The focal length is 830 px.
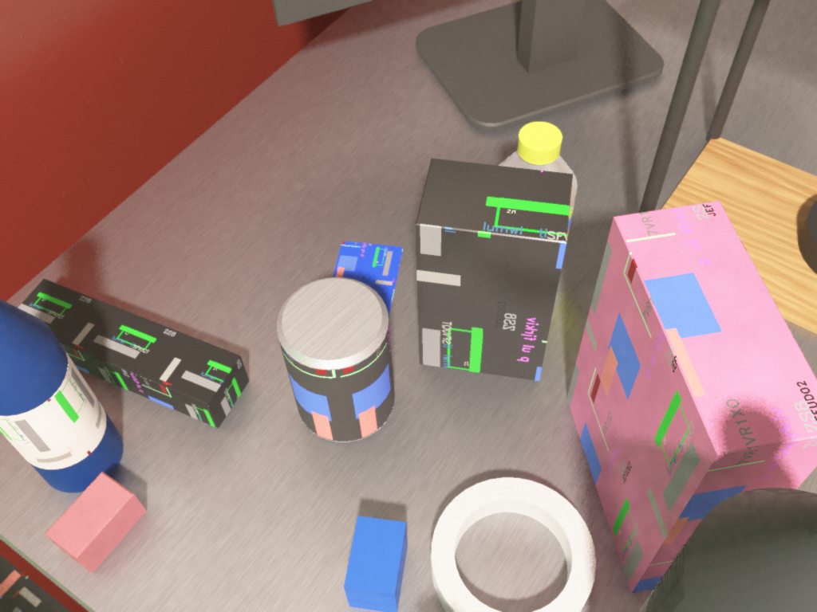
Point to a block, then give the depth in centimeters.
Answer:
(96, 522), 54.8 centimeters

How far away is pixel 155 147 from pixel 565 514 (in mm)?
648

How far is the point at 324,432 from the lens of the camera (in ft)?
1.973

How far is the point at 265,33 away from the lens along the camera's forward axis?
1.026 m

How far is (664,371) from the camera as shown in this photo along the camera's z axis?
426mm

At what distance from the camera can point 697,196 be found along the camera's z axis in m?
0.741

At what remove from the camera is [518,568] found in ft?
1.821

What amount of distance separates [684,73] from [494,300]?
0.199 metres

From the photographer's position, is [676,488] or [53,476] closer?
[676,488]

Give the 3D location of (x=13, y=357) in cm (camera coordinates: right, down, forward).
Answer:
(-22.7, 3.0, 47.7)

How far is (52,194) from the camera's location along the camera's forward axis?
855mm

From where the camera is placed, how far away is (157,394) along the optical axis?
2.038ft

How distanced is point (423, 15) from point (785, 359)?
25.27 inches

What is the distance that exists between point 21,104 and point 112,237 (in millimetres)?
165

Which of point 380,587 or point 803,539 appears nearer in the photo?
point 803,539

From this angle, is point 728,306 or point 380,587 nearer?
point 728,306

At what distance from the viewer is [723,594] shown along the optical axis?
299 mm

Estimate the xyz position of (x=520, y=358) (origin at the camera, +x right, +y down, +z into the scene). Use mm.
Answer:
(83, 39, 618)
